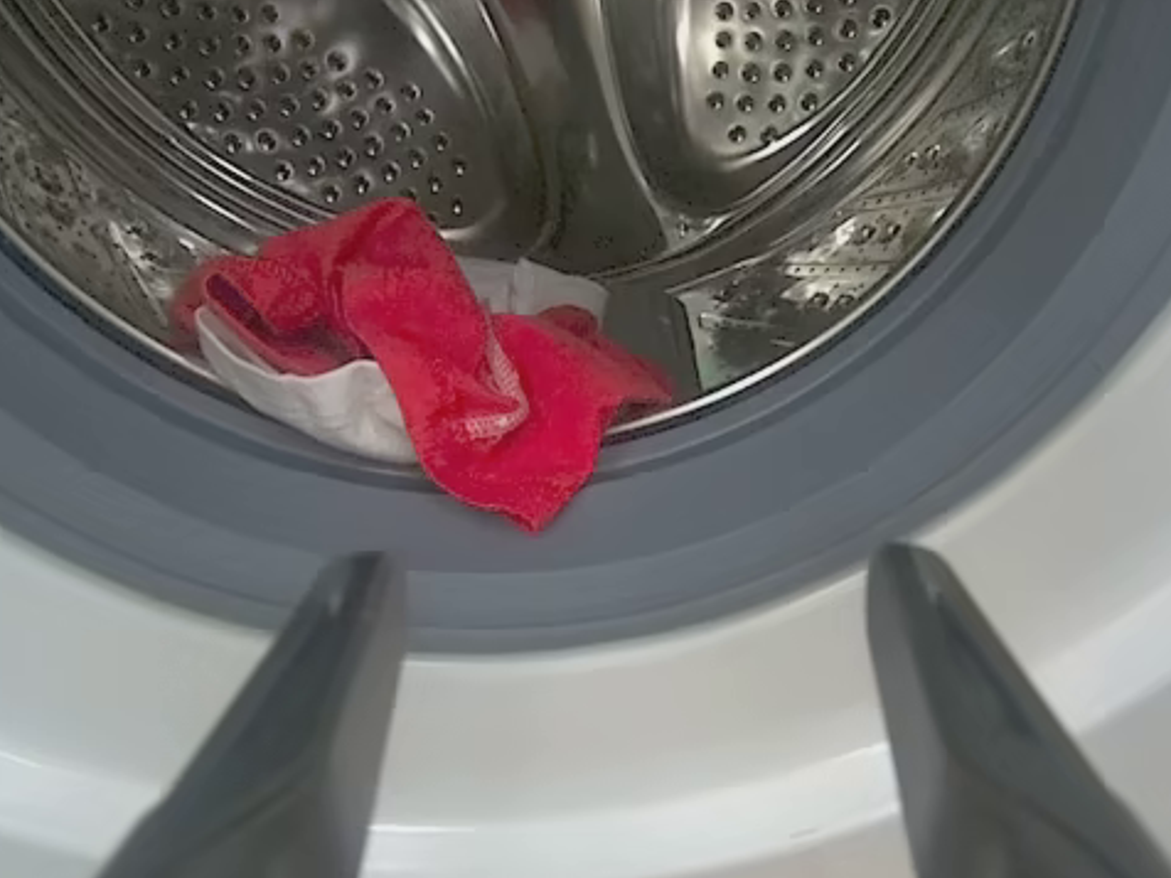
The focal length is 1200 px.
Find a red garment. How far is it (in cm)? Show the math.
Pixel: (517, 384)
Edge pixels: (267, 246), (597, 451)
Span in the image = √((597 − 267)² + (451 − 246)²) = 388 px
Physical span ≈ 12.1 cm
Depth = focal length × physical span ÷ span in the image = 1200 × 12.1 ÷ 388 = 37.4 cm
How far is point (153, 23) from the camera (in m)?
0.57
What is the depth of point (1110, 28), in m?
0.26
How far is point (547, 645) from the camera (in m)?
0.33
